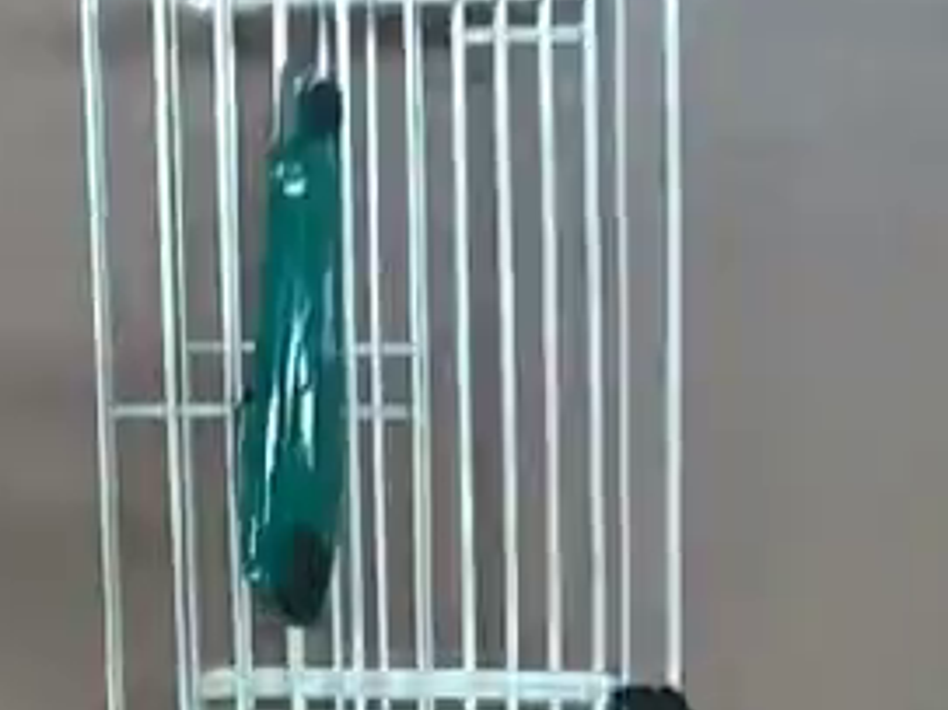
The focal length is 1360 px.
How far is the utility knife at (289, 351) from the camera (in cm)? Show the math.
Real span: about 3.0 cm
Edge pixels: (253, 351), (344, 351)
Apparent span = 344 - 253 = 91 px
Distance = focal length * real span / apparent span = 1360 * 3.0 / 91 = 44.8 cm
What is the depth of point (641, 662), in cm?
56.2
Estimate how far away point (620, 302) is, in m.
0.554
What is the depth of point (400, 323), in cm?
56.5
